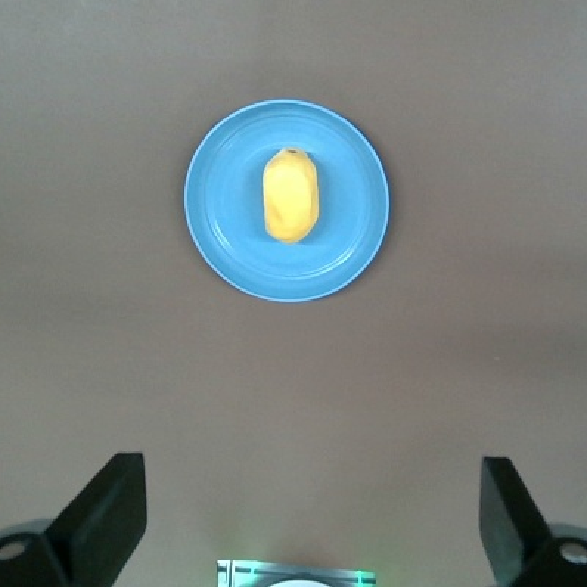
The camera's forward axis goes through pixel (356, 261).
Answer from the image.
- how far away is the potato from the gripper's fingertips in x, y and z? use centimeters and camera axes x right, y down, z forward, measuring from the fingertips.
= [-4.7, -12.0, 35.3]
